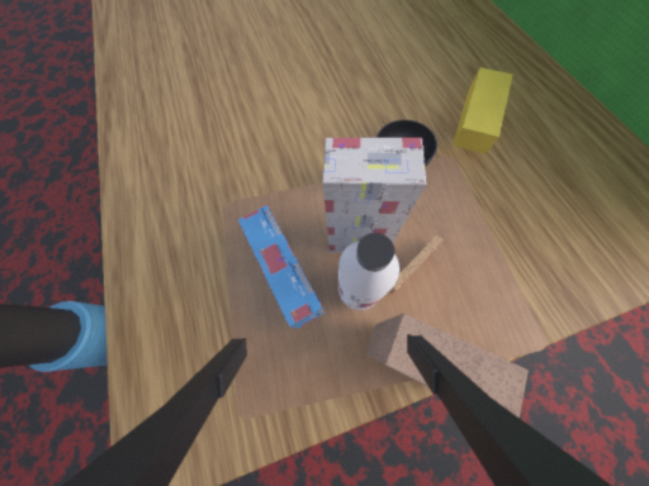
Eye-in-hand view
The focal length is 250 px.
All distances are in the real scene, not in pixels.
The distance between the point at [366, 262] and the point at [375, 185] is 65 mm.
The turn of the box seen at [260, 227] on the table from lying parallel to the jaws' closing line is 62 deg.
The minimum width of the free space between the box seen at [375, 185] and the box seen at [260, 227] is 49 mm.
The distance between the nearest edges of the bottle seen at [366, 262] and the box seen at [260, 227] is 29 mm.
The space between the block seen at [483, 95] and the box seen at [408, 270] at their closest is 194 mm.
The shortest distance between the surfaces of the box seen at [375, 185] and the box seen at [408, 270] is 32 mm.
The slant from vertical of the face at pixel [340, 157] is 90 deg.
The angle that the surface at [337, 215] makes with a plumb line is 0 deg.
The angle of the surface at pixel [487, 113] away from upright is 90 deg.
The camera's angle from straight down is 21 deg.
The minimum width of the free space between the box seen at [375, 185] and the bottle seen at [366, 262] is 23 mm.
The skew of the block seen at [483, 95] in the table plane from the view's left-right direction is 68 deg.
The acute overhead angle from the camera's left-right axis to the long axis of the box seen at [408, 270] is 44 deg.
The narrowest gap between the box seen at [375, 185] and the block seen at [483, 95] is 201 mm.
